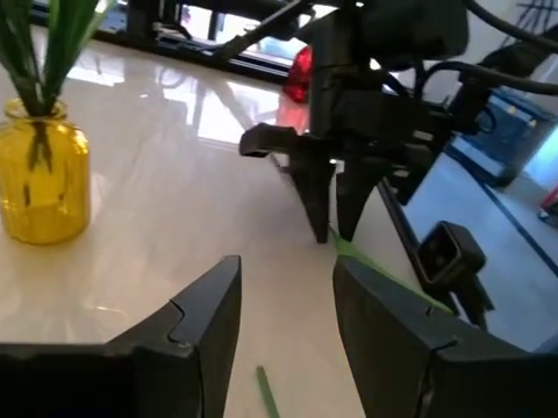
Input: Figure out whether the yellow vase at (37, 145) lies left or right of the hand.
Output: left
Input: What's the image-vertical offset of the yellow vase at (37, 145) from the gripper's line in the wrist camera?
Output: up by 0.6 inches
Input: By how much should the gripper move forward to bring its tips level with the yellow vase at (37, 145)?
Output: 5.5 inches
